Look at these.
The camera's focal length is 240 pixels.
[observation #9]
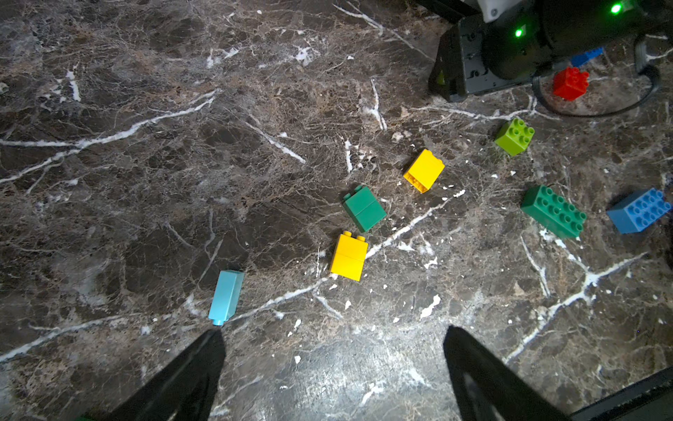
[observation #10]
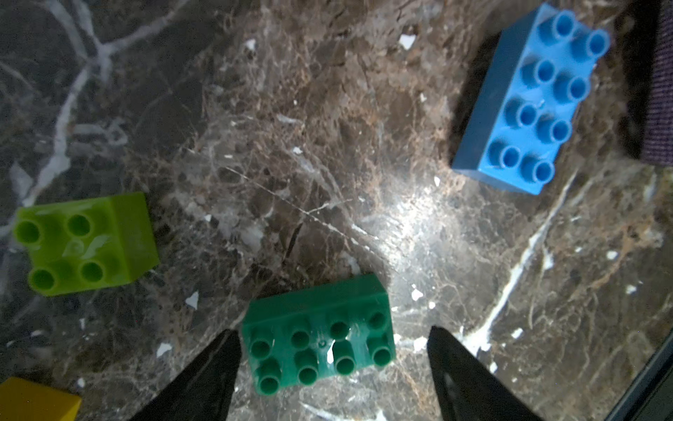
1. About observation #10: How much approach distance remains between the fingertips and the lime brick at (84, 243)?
0.7 cm.
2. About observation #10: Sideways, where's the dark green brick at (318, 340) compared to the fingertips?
0.5 cm to the left.
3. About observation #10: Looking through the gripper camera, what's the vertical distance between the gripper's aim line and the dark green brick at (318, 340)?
0.7 cm down.
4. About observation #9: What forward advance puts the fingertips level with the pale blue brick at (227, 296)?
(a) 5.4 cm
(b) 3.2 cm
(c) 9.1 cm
c
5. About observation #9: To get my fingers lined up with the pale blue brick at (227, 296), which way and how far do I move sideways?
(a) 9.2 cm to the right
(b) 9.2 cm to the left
b
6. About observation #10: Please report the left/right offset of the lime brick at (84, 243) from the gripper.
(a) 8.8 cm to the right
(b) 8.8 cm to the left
b
